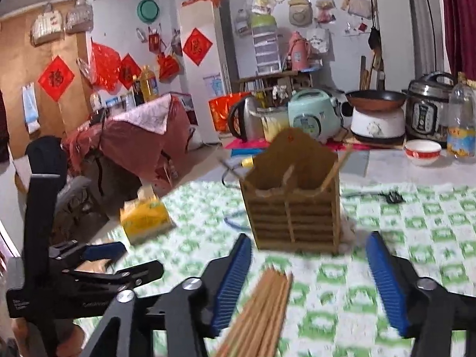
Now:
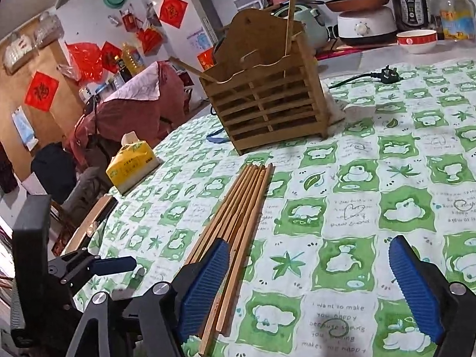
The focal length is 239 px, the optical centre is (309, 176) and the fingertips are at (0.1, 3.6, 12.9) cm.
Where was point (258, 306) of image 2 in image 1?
out of view
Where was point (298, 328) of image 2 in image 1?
out of view
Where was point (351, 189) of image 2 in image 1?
[357, 310]
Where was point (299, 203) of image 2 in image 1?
[317, 314]
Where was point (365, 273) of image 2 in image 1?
out of view
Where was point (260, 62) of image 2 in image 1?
[297, 186]
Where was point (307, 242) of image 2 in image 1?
[323, 345]
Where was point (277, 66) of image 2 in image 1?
[313, 197]
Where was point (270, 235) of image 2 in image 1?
[294, 336]
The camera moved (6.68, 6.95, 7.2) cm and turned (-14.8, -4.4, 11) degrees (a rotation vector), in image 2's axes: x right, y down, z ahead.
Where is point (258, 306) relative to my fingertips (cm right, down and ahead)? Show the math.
In image 1: out of view, so can't triangulate
Depth ≈ 15.0 cm
Right of the camera ≈ -3.7 cm
Down from the camera ≈ 9.3 cm
Offset = (right, down, depth) − fingertips = (-3.7, 9.3, 15.0) − (0.1, 3.6, 12.9) = (-3.8, 5.7, 2.1) cm
If I closed now, would that point be between the fingertips? no
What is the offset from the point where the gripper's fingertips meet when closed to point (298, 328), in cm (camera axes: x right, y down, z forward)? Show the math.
In image 1: out of view, so can't triangulate
Depth ≈ 12.9 cm
Right of the camera ≈ -0.7 cm
Down from the camera ≈ 9.6 cm
Offset = (right, down, depth) − fingertips = (-0.7, 9.6, 12.9) − (0.1, 3.6, 12.9) = (-0.8, 6.0, 0.0) cm
If I closed now, would that point be between the fingertips? no
